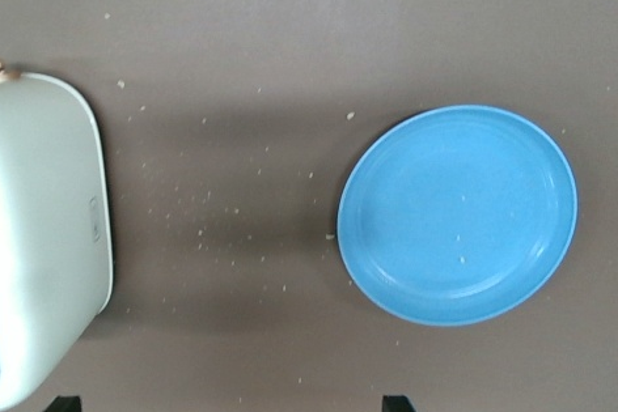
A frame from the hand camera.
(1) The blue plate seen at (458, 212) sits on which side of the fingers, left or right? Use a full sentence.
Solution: With respect to the fingers, the blue plate seen at (458, 212) is located on the right.
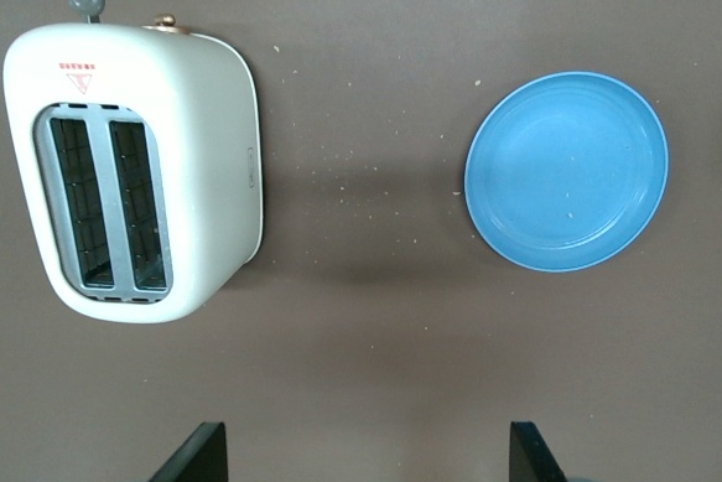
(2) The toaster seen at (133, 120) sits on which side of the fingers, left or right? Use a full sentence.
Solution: With respect to the fingers, the toaster seen at (133, 120) is located on the left.
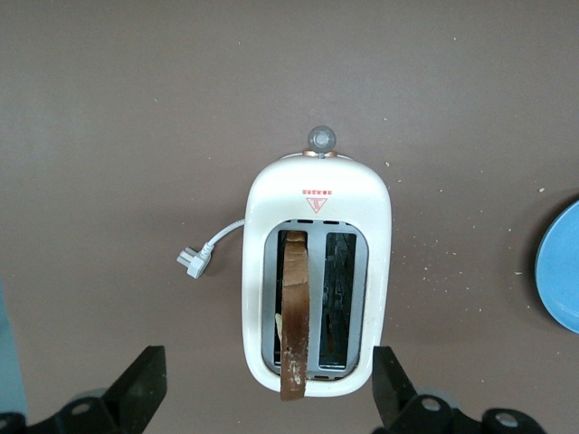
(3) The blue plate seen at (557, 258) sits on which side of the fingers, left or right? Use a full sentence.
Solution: With respect to the fingers, the blue plate seen at (557, 258) is located on the right.
